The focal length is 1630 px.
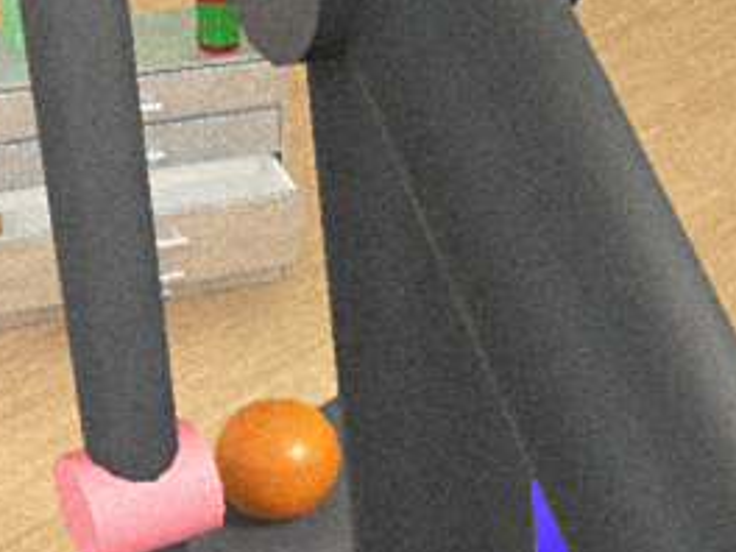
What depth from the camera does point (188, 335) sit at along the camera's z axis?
8.693 feet

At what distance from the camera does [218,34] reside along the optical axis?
99.64 inches

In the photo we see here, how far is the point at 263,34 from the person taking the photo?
1.674ft

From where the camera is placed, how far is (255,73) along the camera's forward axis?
256.0 cm

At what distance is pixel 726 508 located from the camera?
0.39 meters

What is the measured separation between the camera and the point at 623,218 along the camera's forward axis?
16.80 inches

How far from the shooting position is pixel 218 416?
2470 mm
